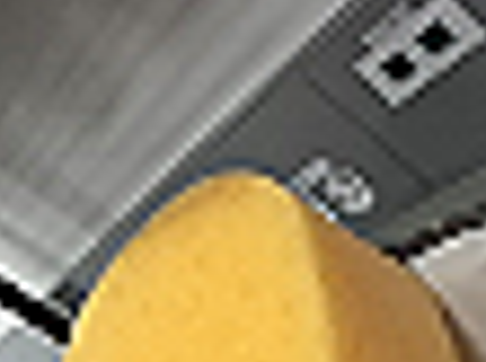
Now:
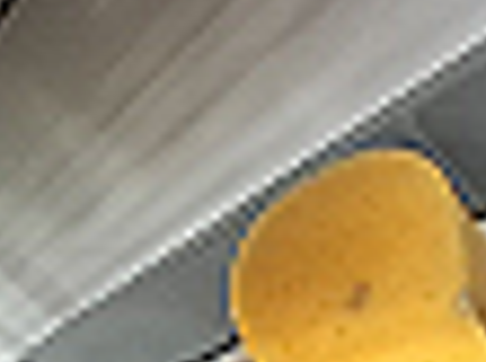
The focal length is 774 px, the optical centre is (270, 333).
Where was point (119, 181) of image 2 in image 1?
[140, 65]
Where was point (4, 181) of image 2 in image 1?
[18, 84]
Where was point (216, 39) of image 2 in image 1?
out of view
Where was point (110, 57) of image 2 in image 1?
out of view
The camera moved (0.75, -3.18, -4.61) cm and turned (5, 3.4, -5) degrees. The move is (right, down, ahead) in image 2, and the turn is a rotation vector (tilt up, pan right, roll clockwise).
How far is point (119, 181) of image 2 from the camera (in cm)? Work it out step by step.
Match in image 1: (140, 65)
Lens distortion: small
Without the rotation = (140, 65) rotated by (-5, -3.4, 5) degrees = (117, 124)
Parallax in y = 124 - 181 = -57 px
Pixels from centre = 124 - 333 = -209 px
Depth = (focal length * move down - pixels from centre * move ahead) / parallax = (774 * (-3.18) - (-209) * (-4.61)) / (-57) = (-2461.32 - 963.49) / (-57) = -3424.81 / (-57) = 60.1 cm
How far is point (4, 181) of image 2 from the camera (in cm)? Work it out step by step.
Match in image 1: (18, 84)
Lens distortion: small
Without the rotation = (18, 84) rotated by (-5, -3.4, 5) degrees = (-7, 130)
Parallax in y = 130 - 181 = -51 px
Pixels from centre = 130 - 333 = -203 px
Depth = (focal length * move down - pixels from centre * move ahead) / parallax = (774 * (-3.18) - (-203) * (-4.61)) / (-51) = (-2461.32 - 935.83) / (-51) = -3397.15 / (-51) = 66.6 cm
